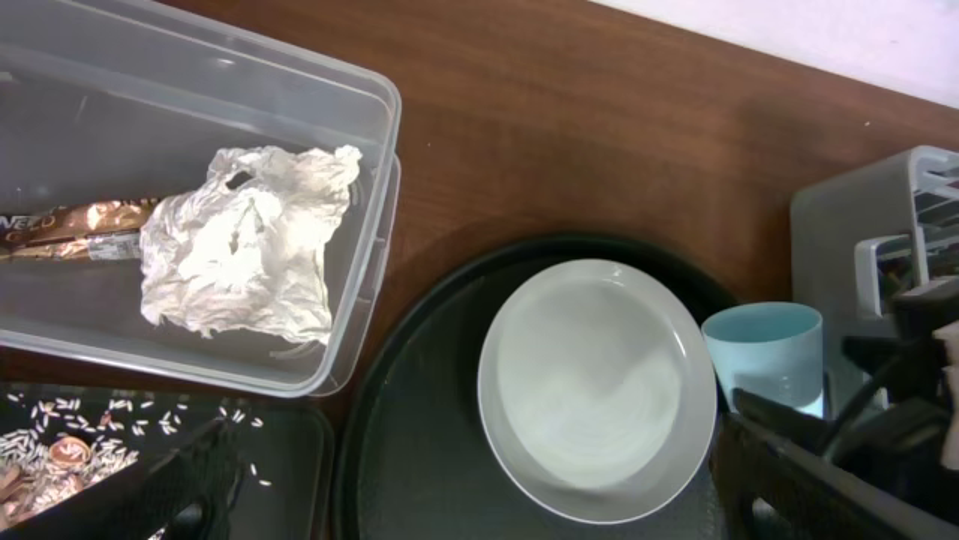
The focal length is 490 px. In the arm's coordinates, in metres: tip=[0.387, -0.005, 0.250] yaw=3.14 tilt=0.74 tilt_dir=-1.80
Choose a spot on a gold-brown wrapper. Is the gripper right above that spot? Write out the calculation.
Gold-brown wrapper: pixel (87, 231)
Where the gripper would land: (404, 411)
Gap right in the picture ≈ -0.199 m
Gap up in the picture ≈ 0.105 m
Picture right, in the arm's axes = (cos(yaw), sin(yaw)) = (cos(3.14), sin(3.14)) = (-1.000, 0.002)
Picture up, in the arm's axes = (-sin(yaw), cos(yaw)) = (-0.002, -1.000)
Move = gap right × picture right + gap up × picture up = -0.199 × (-1.000, 0.002) + 0.105 × (-0.002, -1.000) = (0.199, -0.105) m
Target = tip + move = (0.387, -0.005) + (0.199, -0.105) = (0.586, -0.110) m
Distance to move = √(0.199² + (-0.105)²) = 0.225 m
Lined up (within 0.02 m)? 0.225 ≥ 0.02, so no
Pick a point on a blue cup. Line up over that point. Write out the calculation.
Blue cup: pixel (764, 336)
Where the gripper would land: (404, 411)
Gap right in the picture ≈ 0.262 m
Gap up in the picture ≈ 0.055 m
Picture right, in the arm's axes = (cos(yaw), sin(yaw)) = (cos(3.14), sin(3.14)) = (-1.000, 0.002)
Picture up, in the arm's axes = (-sin(yaw), cos(yaw)) = (-0.002, -1.000)
Move = gap right × picture right + gap up × picture up = 0.262 × (-1.000, 0.002) + 0.055 × (-0.002, -1.000) = (-0.262, -0.054) m
Target = tip + move = (0.387, -0.005) + (-0.262, -0.054) = (0.125, -0.059) m
Distance to move = √((-0.262)² + (-0.054)²) = 0.268 m
Already lined up (within 0.02 m)? 0.268 ≥ 0.02, so no
